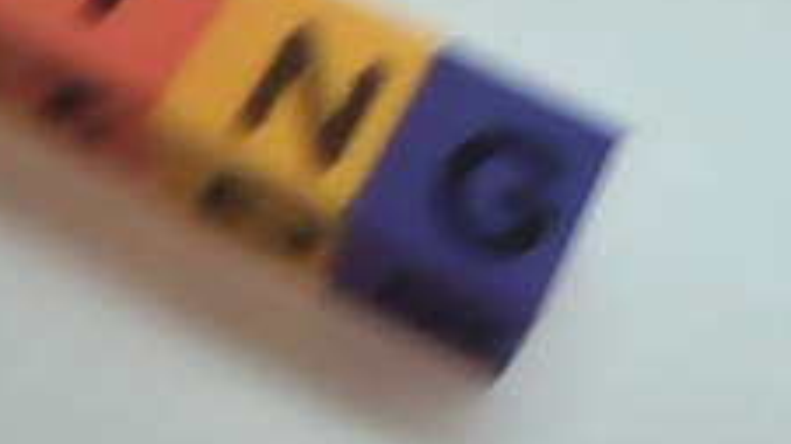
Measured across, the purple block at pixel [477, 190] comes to 4.8 centimetres.
